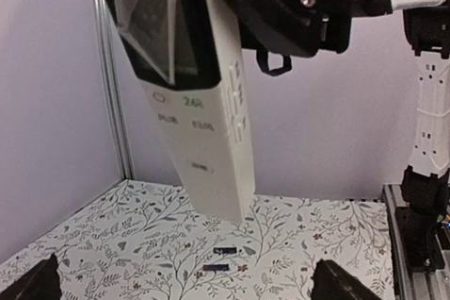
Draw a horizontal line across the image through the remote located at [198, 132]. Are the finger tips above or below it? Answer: below
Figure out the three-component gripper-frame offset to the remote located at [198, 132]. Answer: right 0.4 cm, up 3.7 cm and forward 3.3 cm
